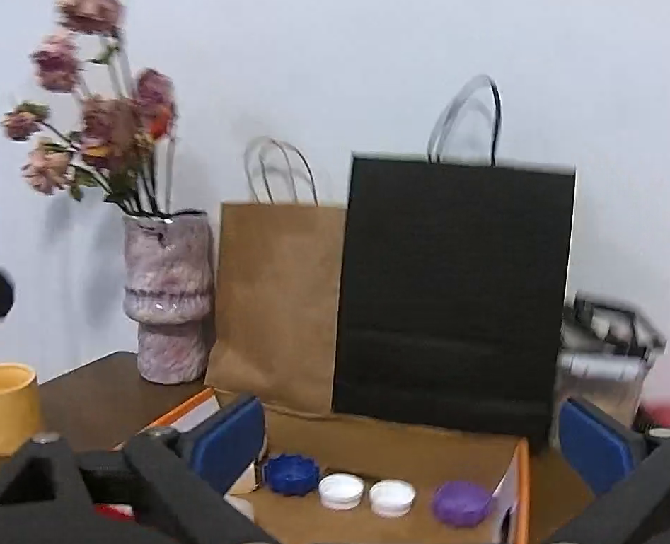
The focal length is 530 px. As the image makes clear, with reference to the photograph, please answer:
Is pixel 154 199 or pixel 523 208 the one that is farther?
pixel 154 199

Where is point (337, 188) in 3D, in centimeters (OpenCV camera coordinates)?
(0.2, -11.3, 71.5)

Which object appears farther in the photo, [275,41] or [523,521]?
[275,41]

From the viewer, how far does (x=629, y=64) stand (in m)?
0.552

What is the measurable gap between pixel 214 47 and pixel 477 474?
696 millimetres

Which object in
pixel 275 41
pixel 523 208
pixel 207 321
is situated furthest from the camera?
pixel 207 321

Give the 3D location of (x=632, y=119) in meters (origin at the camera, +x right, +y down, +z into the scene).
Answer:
(0.366, -0.195, 0.563)

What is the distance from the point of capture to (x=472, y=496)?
0.444 m

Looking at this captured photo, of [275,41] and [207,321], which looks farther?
[207,321]

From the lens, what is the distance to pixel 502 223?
1.767 feet

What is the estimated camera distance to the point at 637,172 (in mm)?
572

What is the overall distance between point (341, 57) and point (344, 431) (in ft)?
1.593

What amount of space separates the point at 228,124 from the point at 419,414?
0.494m

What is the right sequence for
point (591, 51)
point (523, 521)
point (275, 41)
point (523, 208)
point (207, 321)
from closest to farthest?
point (523, 521) → point (523, 208) → point (591, 51) → point (275, 41) → point (207, 321)

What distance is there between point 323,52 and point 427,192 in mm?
281

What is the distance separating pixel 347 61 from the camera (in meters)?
0.684

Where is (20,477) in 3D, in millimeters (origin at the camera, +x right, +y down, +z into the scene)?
(-55, 34, 73)

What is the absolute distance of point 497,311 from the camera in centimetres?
55.0

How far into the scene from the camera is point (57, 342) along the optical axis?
98.1 centimetres

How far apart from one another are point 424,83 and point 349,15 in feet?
0.492

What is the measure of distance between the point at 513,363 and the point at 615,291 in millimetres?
187

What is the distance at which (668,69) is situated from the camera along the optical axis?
533 mm

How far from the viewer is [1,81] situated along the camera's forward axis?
37.87 inches
